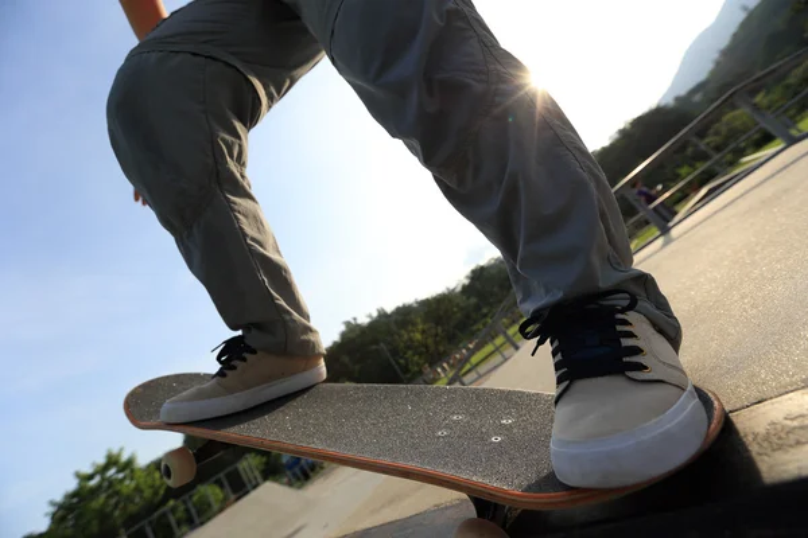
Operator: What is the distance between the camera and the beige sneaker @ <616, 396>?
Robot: ~0.492 meters
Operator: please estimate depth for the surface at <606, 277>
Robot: ~0.554 meters
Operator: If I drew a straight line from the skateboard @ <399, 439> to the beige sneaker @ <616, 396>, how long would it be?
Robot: ~0.284 meters
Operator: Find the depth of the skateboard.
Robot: ~0.686 meters
